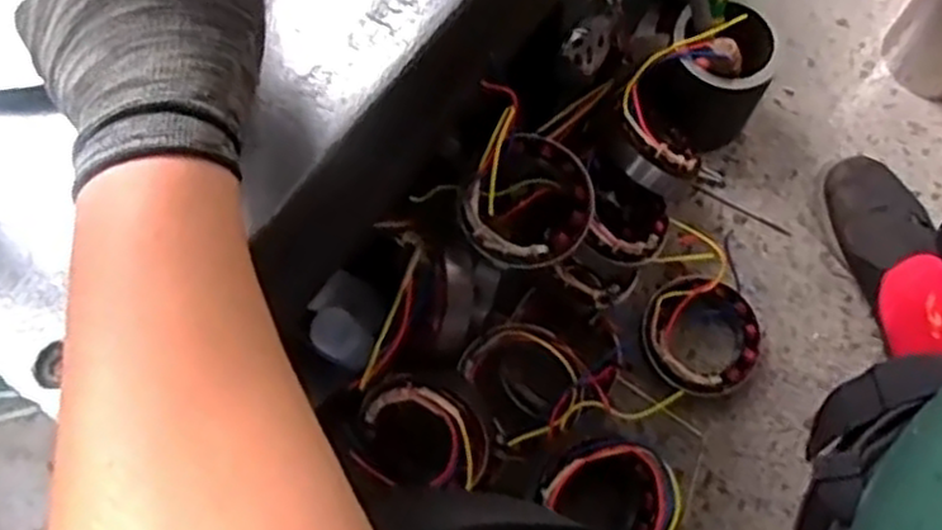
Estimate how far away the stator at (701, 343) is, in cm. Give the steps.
Opposite edges: (640, 336), (761, 336)
Physical size ~ 12.3 cm
Size in the image = 761 - 640 = 121 px
Focal length ~ 820 px
Depth = focal length * physical size / size in the image = 820 * 12.3 / 121 = 83.4 cm
